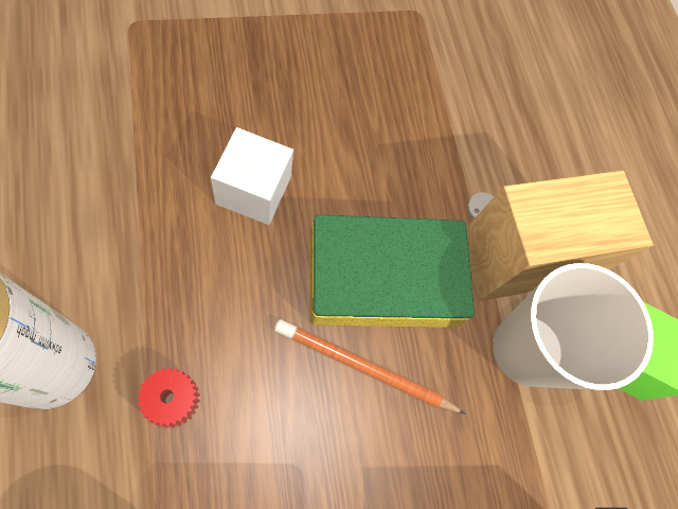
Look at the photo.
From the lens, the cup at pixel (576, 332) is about 0.37m away.
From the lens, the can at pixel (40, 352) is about 0.26m away.
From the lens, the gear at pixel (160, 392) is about 0.32m away.
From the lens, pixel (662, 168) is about 0.45m away.
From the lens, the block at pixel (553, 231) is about 0.33m away.
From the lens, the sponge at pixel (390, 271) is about 0.35m away.
